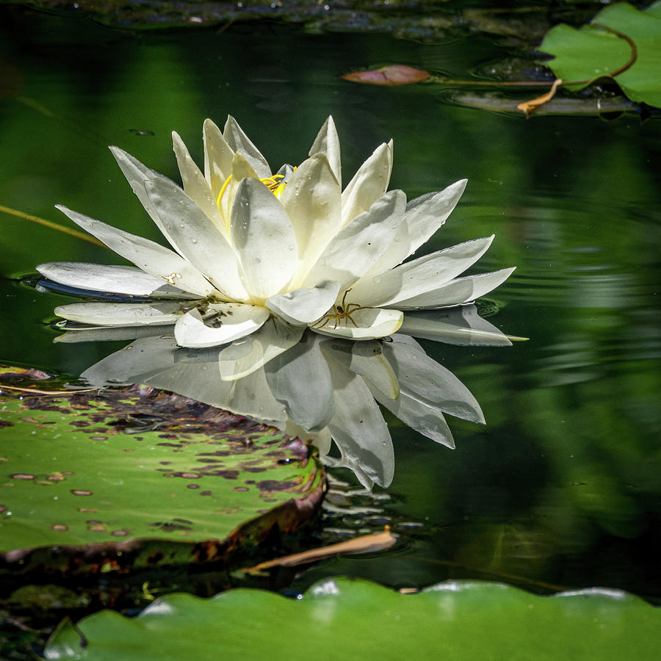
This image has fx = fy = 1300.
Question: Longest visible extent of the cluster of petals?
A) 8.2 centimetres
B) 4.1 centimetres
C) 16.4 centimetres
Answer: C

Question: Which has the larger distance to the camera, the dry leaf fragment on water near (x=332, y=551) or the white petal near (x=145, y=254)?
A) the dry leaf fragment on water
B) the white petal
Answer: B

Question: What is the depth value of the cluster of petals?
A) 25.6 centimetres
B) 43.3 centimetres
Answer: B

